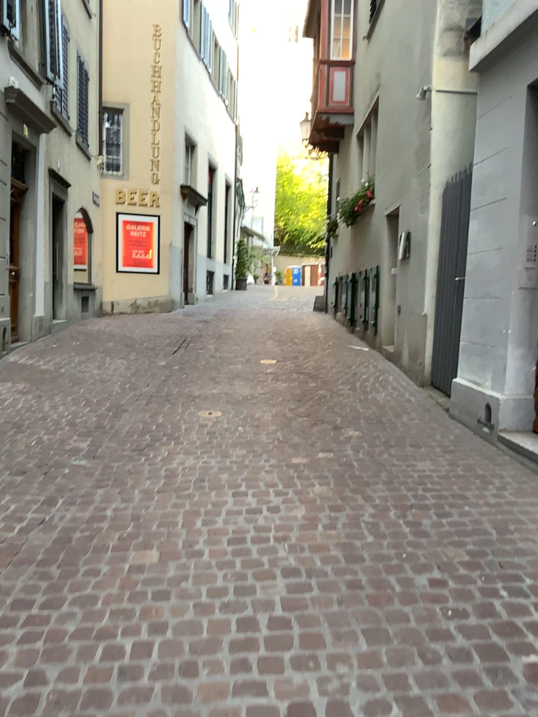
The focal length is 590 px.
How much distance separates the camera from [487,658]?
191 cm

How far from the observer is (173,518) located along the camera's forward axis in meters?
2.98

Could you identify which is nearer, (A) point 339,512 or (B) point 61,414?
(A) point 339,512

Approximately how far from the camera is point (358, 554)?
8.48 ft

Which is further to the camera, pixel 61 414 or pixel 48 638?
pixel 61 414

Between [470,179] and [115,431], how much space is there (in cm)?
340

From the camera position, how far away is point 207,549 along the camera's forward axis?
2656 mm

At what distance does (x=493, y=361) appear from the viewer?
14.2 feet

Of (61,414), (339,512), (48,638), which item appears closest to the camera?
(48,638)

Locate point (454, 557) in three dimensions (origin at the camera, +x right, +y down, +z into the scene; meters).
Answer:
(0.80, 0.89, 2.56)

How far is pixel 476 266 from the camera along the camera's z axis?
463 cm

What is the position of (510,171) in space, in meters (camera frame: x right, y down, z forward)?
(1.72, -1.28, 4.21)

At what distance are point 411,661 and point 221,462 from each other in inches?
82.0

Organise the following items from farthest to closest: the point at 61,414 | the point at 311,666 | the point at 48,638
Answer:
1. the point at 61,414
2. the point at 48,638
3. the point at 311,666

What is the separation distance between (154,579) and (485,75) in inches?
166

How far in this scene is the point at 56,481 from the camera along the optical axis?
3457 mm

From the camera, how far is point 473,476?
3.54 metres

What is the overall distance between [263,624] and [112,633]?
53cm

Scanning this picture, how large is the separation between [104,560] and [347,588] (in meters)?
1.05

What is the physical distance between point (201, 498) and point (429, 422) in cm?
226

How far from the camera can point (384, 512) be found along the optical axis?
302cm

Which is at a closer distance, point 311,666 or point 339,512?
point 311,666

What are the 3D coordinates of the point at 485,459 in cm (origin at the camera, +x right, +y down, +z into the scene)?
(141, 71, 385)
